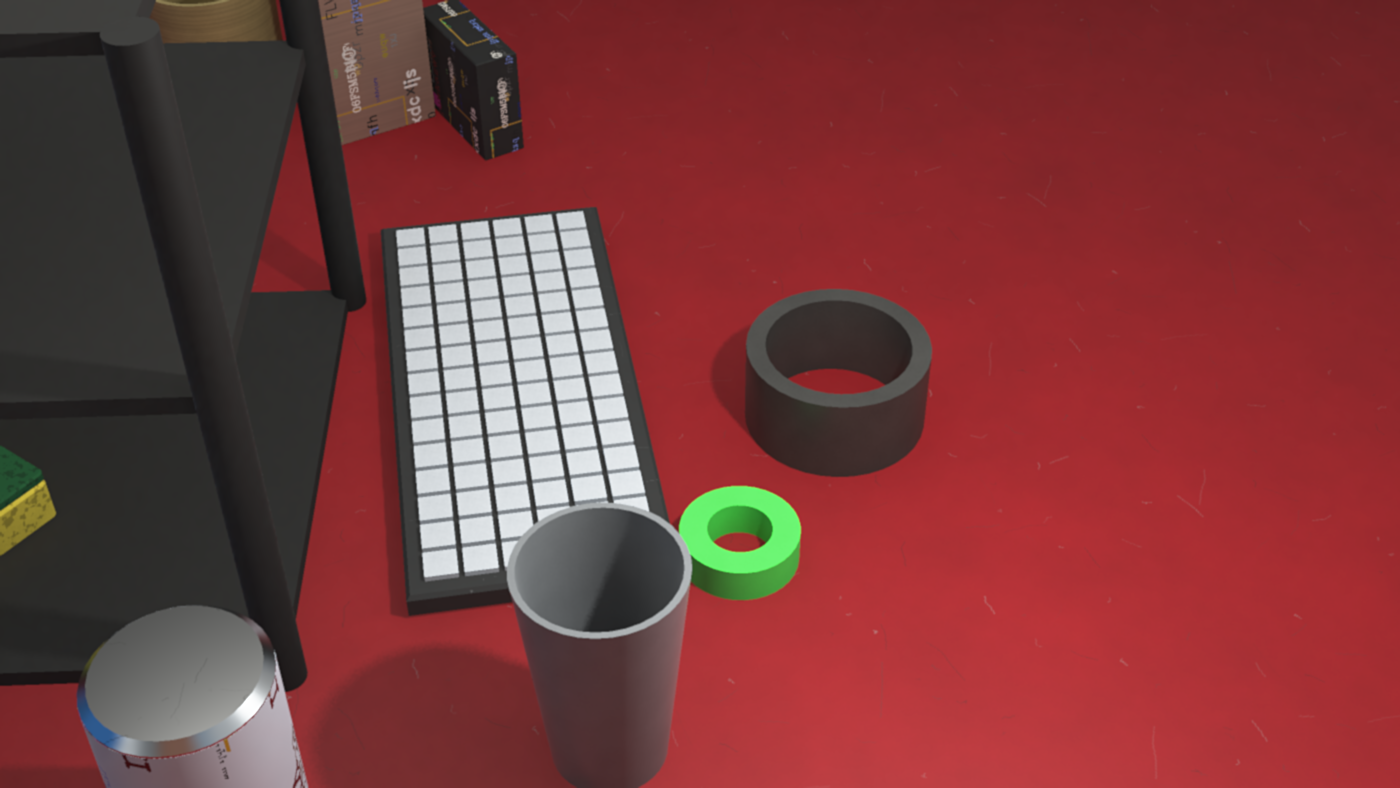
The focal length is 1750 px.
> Tell me the distance from the camera to the keyboard located at 505,394. (in metres)
Approximately 0.923 m.
> From where this photo was taken, how far away is the surface at 1135,575? (in metres)
Roughly 0.848 m from the viewpoint.
> As seen in the photo, which lies farther from the camera: the surface at 932,113 or the cup located at 603,673?
The surface at 932,113 is farther.
> How far apart are the keyboard located at 505,394 and the cup located at 603,673 in real space, point to point? (in metres)
Looks like 0.269 m.
> How far off is the surface at 536,601 from the surface at 747,590? (in metres)
I get 0.139 m.
> Find the depth of the surface at 1115,379. (in metres)
The depth is 0.958 m.
> Would the surface at 536,601 be more than 0.9 m from the camera in this shot? Answer yes or no.
no
> Let me know the depth of the surface at 446,608. (in metres)
Roughly 0.828 m from the viewpoint.
